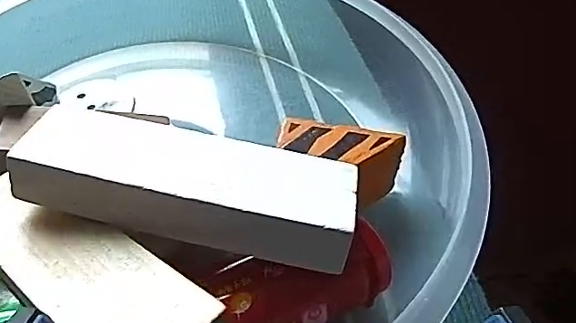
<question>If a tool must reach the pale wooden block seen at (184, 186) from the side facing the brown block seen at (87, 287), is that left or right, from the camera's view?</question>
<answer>Left.</answer>
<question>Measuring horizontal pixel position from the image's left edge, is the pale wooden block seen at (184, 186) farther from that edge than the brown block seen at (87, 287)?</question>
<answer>Yes.</answer>
